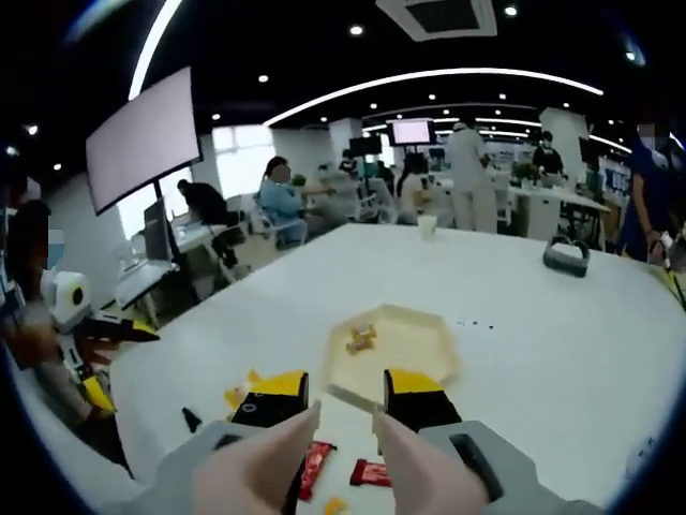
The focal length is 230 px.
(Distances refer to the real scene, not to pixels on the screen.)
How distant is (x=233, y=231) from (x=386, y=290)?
2.213 metres

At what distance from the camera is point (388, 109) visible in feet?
16.530

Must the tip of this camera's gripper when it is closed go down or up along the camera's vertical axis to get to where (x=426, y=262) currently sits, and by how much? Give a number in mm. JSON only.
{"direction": "up", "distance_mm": 66}

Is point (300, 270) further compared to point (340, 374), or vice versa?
point (300, 270)

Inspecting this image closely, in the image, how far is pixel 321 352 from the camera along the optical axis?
1.223 feet

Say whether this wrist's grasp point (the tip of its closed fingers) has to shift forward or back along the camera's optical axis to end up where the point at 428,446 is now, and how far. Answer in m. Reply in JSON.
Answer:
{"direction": "back", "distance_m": 0.082}

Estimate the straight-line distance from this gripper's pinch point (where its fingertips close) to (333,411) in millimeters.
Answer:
197

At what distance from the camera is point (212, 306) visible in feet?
1.843

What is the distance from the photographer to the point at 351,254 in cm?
76.8

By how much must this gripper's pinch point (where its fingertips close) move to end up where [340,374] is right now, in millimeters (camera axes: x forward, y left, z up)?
(189, 22, -110)

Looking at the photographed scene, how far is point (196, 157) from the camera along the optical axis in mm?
516

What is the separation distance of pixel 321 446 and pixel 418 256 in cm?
58.8

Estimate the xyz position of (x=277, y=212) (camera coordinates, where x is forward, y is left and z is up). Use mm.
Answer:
(1852, 601, 454)

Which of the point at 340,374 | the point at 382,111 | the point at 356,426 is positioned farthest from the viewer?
the point at 382,111

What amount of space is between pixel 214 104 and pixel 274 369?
4699 millimetres

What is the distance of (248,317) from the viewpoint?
1.634 ft

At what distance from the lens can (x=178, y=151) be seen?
1.599 ft

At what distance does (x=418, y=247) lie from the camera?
747mm

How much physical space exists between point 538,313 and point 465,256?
32.0cm

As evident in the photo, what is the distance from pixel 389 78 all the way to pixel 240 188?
3.815 m

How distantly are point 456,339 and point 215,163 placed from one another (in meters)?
5.220

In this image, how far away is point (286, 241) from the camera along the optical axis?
1948 millimetres

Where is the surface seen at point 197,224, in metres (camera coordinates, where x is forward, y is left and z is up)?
(2.423, 1.911, 0.526)

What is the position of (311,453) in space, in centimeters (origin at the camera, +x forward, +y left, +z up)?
(19.3, 4.1, -21.6)

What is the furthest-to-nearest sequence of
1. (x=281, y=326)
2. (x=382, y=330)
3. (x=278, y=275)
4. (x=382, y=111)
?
(x=382, y=111) → (x=278, y=275) → (x=281, y=326) → (x=382, y=330)

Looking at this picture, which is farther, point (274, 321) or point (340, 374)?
point (274, 321)

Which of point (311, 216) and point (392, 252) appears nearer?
point (392, 252)
